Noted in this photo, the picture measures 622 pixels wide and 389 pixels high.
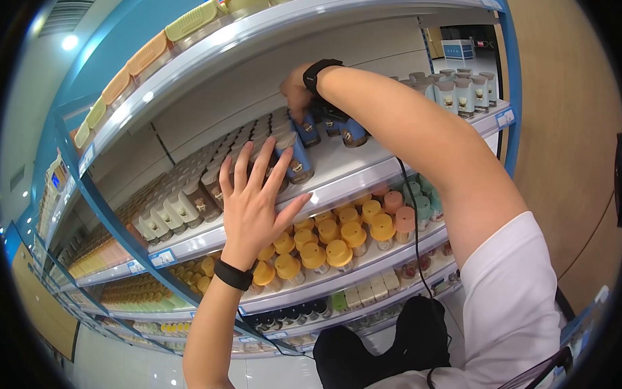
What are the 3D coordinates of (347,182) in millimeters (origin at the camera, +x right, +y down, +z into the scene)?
(58, -19, 332)

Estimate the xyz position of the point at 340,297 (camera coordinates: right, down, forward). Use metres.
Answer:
(0.100, 0.359, 0.655)

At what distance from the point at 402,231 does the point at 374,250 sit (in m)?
0.10

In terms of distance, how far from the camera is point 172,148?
596 mm

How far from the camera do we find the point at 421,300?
0.82m

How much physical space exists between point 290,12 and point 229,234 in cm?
32.7

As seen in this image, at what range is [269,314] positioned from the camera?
2.118 feet

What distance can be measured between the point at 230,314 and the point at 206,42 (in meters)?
0.38

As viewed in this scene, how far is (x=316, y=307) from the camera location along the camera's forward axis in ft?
2.13

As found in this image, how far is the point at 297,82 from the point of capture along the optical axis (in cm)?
28.9

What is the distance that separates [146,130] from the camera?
526 millimetres

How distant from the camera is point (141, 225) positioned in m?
0.35

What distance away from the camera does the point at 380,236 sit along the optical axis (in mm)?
458

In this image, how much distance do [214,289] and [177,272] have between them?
1.663 feet

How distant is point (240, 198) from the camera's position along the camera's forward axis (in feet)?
0.98

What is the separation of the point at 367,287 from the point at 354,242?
281 millimetres

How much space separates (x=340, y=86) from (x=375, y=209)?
35.3cm

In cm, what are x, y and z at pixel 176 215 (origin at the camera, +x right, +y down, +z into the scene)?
(-27.2, 4.6, 35.5)
